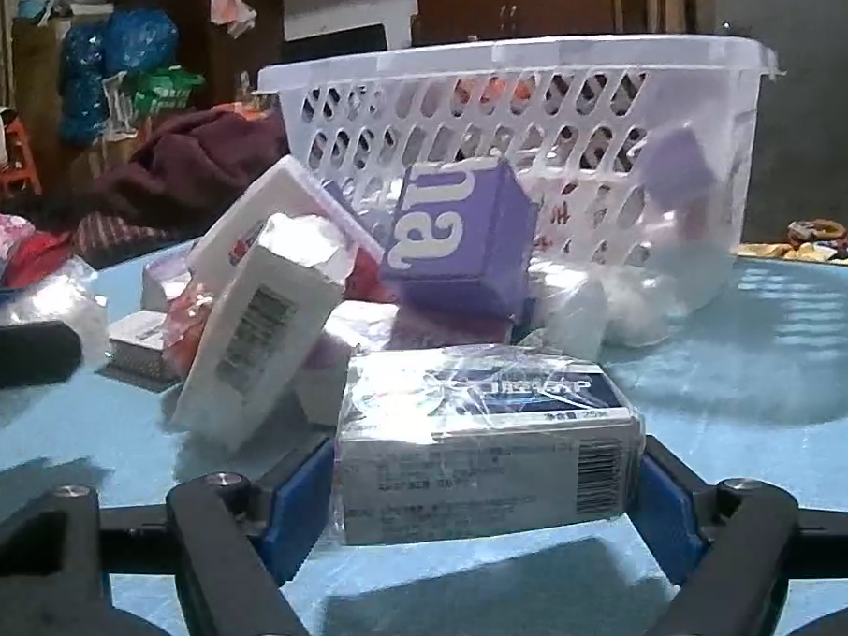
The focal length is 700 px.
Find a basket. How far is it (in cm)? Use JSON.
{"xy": [571, 112], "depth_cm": 30.1}
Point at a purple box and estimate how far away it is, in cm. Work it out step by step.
Pixel: (461, 226)
Opposite edges: (450, 312), (471, 160)
Apparent size = sqrt((471 - 450)^2 + (312 - 160)^2) = 153 px
Real size ≈ 5.3 cm
Depth = focal length * real size / apparent size = 700 * 5.3 / 153 = 24.2 cm
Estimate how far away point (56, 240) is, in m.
1.17
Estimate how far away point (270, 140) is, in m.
1.14
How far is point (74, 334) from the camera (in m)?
0.18
